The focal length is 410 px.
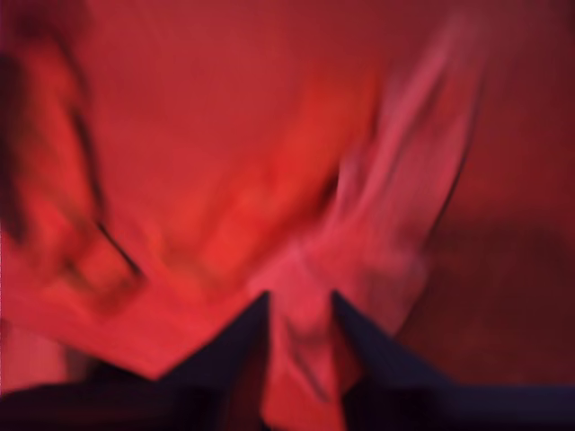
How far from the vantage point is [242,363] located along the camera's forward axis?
89mm

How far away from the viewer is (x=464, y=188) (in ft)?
1.093

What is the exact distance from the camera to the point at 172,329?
0.321m

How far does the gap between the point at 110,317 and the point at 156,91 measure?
196mm

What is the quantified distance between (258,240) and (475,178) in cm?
18.5

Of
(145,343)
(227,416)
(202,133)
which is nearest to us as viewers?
(227,416)

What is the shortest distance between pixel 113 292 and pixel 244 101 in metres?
0.189

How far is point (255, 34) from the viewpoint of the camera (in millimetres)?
367

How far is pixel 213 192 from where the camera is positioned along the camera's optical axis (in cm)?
33.8

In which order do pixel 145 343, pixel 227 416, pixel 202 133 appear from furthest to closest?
pixel 202 133, pixel 145 343, pixel 227 416

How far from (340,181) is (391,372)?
233mm

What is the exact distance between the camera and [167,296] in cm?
32.6

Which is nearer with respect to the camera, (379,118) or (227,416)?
(227,416)

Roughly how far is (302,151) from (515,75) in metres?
0.199

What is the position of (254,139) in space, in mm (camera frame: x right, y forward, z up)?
(-34, 349, 67)

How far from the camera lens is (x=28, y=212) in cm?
34.6

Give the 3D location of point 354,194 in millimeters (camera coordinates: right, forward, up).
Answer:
(46, 304, 17)

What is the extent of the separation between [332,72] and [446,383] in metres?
0.321

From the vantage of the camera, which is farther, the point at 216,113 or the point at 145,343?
the point at 216,113

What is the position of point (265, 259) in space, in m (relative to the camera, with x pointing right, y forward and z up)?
(-0.022, 0.311, -0.032)

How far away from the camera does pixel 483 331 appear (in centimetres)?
31.0

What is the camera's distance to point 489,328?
1.018 feet
